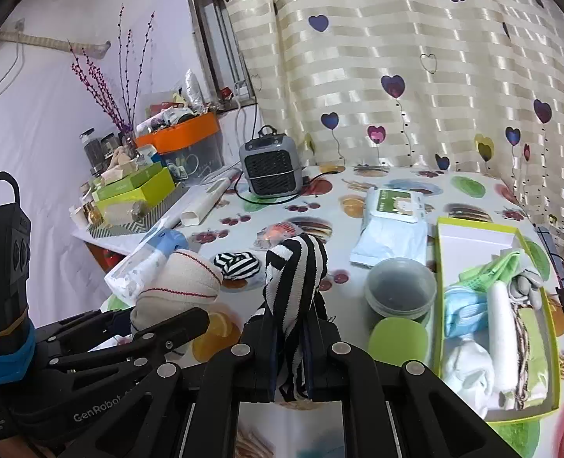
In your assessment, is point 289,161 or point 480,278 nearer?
point 480,278

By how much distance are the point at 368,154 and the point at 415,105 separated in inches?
7.60

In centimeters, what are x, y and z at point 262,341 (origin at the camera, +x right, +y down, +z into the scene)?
(-0.7, 4.2, 8.3)

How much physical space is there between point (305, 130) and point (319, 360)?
65.0cm

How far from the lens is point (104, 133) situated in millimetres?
885

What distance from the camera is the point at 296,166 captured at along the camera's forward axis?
47.8 cm

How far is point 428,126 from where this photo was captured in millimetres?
488

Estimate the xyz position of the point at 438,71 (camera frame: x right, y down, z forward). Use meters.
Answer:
(0.358, -0.375, 0.378)

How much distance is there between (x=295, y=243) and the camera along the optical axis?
10.8 centimetres

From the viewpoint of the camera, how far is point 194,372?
7.0 centimetres

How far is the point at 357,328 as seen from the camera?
23.3 centimetres

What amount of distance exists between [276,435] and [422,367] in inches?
6.79

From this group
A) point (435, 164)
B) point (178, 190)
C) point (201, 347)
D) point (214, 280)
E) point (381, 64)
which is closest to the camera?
point (214, 280)

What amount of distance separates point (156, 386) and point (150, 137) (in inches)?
31.63

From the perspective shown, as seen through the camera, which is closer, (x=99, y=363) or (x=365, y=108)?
(x=99, y=363)

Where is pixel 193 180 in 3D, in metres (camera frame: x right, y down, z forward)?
(-0.297, -0.166, 0.757)

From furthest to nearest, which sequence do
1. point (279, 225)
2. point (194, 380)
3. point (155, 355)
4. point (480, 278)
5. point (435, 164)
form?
point (435, 164) → point (279, 225) → point (480, 278) → point (155, 355) → point (194, 380)

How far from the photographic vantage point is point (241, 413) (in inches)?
6.95

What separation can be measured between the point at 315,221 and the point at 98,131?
3.758ft

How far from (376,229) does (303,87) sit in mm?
469

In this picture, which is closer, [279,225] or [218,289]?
[218,289]

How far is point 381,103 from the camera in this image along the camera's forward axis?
518mm

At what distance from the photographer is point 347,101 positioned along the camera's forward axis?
1.746 ft
